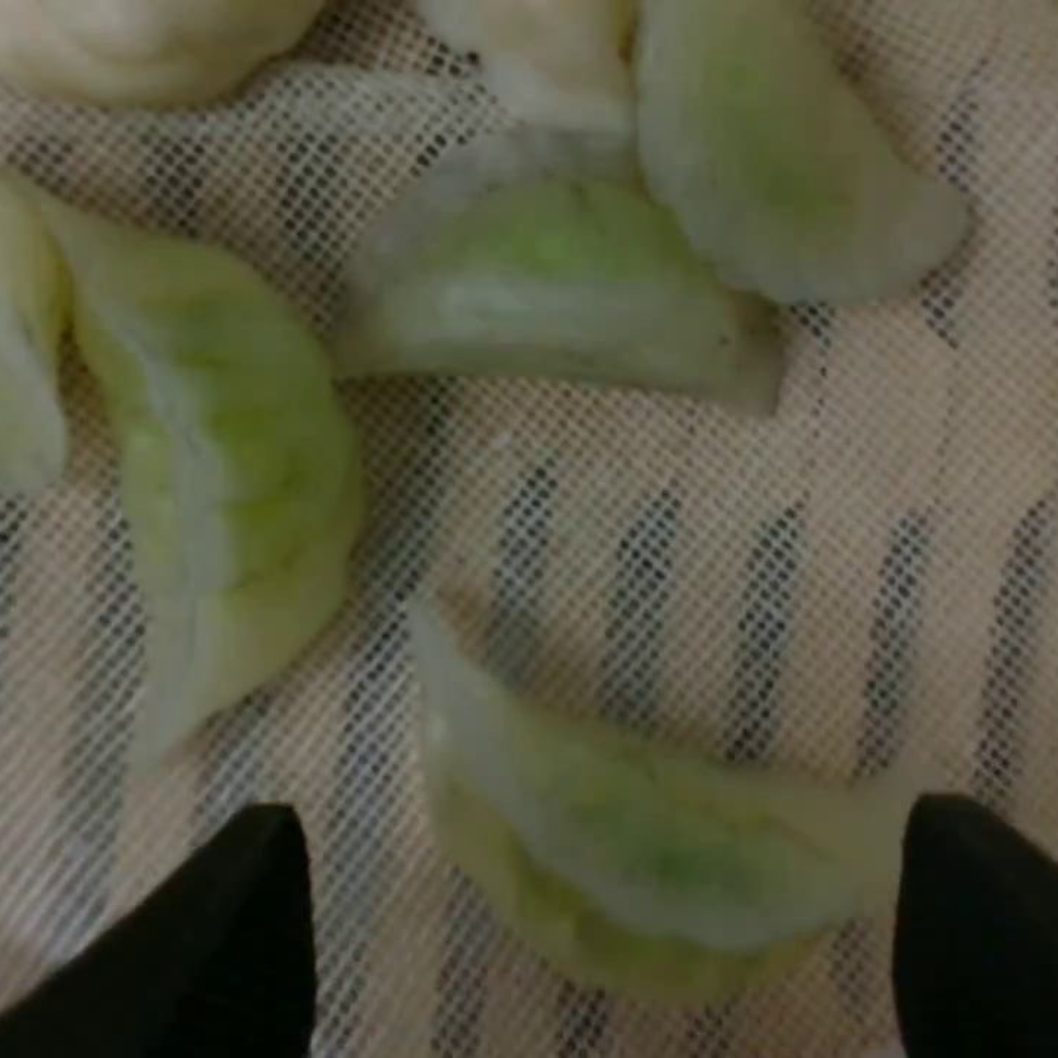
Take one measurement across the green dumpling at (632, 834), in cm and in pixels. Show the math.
Real span ≈ 5.2 cm
Edge pixels: (420, 758), (863, 917)
Span in pixels = sqrt((863 - 420)^2 + (917 - 758)^2) = 471 px
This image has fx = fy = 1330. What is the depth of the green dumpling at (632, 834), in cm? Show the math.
Depth = focal length * real span / span in pixels = 1330 * 5.2 / 471 = 14.7 cm
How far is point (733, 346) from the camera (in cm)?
13.5
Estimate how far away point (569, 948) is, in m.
0.144
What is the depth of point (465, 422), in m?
0.143
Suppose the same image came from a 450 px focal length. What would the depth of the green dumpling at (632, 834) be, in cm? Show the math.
Depth = focal length * real span / span in pixels = 450 * 5.2 / 471 = 5.0 cm
